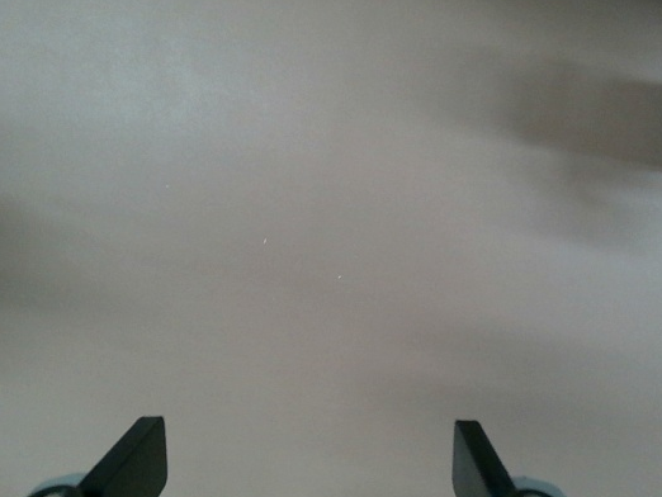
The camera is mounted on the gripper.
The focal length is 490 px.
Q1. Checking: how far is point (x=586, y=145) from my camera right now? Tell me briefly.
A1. Depth: 22.2 inches.

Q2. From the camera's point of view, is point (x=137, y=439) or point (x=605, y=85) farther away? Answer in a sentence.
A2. Point (x=605, y=85) lies farther out.

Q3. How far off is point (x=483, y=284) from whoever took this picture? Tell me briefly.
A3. Somewhere near 23.2 inches.

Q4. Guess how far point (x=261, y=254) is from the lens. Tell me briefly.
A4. Around 23.3 inches.

